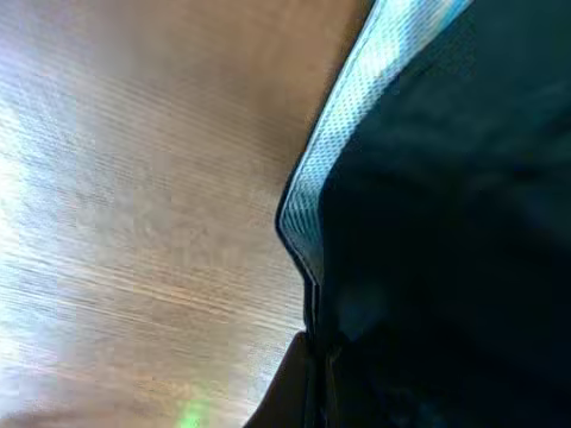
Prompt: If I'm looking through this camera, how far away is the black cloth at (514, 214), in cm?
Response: About 13.8 cm

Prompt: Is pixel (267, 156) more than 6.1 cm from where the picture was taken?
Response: Yep

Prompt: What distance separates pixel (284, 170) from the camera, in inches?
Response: About 5.1 in

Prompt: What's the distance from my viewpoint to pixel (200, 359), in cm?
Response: About 17.6 cm

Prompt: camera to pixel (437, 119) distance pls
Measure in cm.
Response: About 11.9 cm

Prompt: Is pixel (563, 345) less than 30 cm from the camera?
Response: Yep

